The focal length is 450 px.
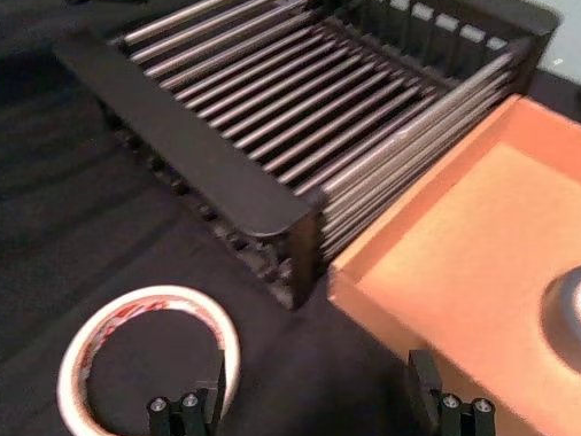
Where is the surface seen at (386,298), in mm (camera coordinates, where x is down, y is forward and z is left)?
(48, 267, -57)

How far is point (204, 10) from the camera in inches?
13.65

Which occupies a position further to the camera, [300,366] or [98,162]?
[98,162]

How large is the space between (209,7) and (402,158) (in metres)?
0.199

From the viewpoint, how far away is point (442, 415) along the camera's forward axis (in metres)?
0.147

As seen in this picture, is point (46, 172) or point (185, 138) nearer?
point (185, 138)

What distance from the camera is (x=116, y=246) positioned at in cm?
29.9

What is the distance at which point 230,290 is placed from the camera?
27.5 centimetres

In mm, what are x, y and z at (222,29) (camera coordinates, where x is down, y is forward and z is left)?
(-156, 378, 56)

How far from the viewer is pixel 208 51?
369 millimetres

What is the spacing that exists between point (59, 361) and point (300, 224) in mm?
161

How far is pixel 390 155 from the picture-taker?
0.248 m

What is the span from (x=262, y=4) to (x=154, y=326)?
0.273m

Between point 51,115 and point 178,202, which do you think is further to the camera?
point 51,115

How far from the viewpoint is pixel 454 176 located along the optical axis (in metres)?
0.307

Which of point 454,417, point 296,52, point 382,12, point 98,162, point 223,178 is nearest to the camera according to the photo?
point 454,417

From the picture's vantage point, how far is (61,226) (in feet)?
1.019

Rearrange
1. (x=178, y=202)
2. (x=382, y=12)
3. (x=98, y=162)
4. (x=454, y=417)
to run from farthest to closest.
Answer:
(x=382, y=12)
(x=98, y=162)
(x=178, y=202)
(x=454, y=417)

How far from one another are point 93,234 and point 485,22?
30.6cm

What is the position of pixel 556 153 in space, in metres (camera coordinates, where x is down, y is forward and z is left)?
(-0.047, 0.324, -0.194)

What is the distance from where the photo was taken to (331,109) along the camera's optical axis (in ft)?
1.174

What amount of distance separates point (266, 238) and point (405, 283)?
119 mm

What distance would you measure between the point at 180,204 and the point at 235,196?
126 mm
